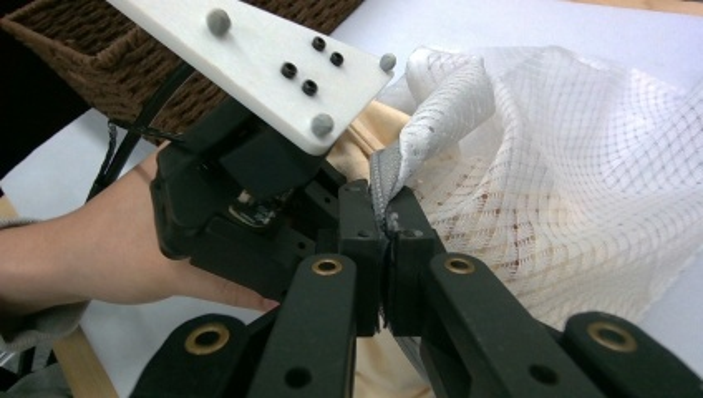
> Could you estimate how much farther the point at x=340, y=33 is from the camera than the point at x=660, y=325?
231 mm more distance.
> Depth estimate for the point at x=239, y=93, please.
That's 89 mm.
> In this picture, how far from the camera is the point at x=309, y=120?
Roughly 93 mm.
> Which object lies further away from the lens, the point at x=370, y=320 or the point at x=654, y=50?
the point at x=654, y=50
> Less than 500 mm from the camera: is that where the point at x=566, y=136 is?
yes
